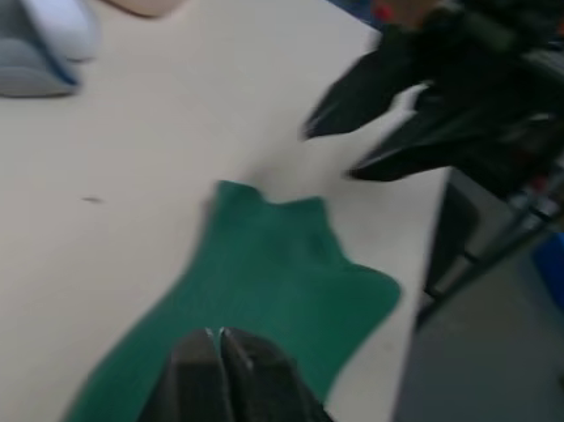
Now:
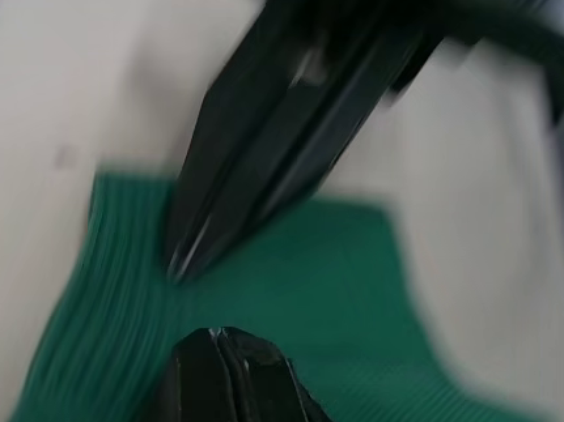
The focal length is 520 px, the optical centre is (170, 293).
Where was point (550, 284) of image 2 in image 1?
[378, 387]
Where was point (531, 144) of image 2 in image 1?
[408, 307]
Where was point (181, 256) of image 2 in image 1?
moved
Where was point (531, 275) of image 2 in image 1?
[368, 377]
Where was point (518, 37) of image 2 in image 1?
moved
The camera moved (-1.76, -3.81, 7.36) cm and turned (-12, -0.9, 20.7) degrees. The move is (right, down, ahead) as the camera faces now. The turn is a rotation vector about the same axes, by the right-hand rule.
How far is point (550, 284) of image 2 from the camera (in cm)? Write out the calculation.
Match in image 1: (378, 387)
Lens distortion: too large to triangulate
Depth ≈ 15.1 cm
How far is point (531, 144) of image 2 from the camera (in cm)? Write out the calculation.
Match in image 1: (408, 307)
Lens distortion: too large to triangulate
Depth ≈ 18.5 cm
